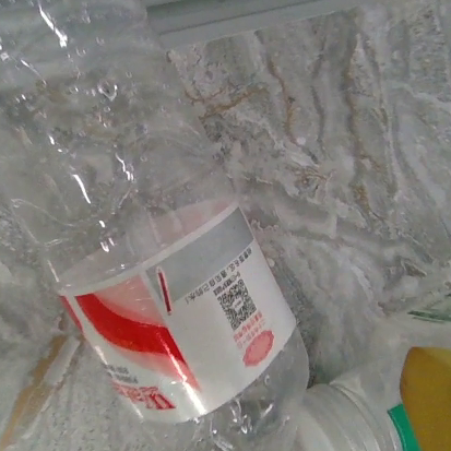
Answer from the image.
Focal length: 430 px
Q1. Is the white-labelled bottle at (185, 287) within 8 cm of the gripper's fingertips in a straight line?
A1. Yes.

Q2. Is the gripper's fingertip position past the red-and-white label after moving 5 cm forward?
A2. Yes.

